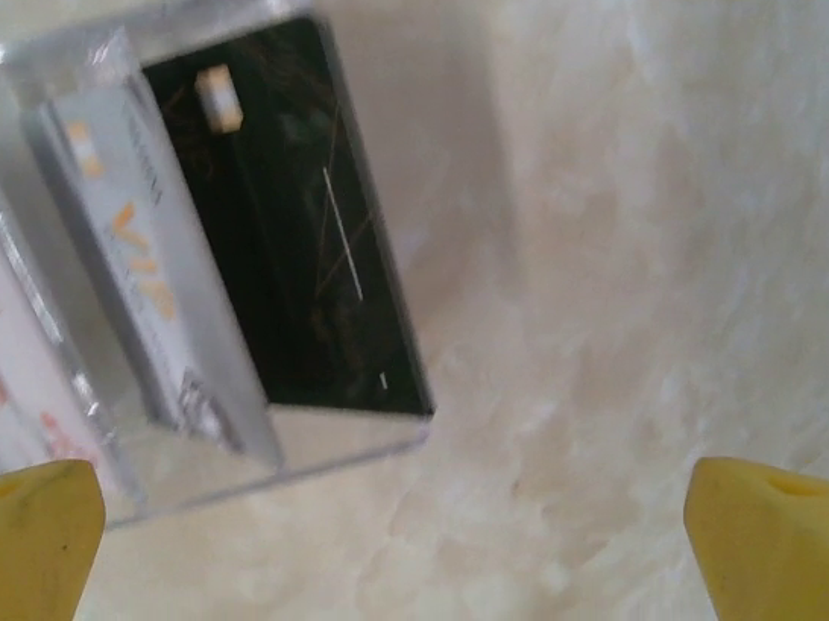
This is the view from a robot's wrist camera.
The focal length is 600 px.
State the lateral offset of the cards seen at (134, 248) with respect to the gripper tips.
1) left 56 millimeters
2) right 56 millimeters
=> 1
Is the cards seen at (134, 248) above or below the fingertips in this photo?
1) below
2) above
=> 2
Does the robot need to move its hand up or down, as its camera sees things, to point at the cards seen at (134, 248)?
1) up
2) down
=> 1
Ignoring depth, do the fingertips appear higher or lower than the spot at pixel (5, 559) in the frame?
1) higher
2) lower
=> 1
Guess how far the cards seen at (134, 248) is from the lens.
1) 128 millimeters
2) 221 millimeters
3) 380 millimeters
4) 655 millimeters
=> 1
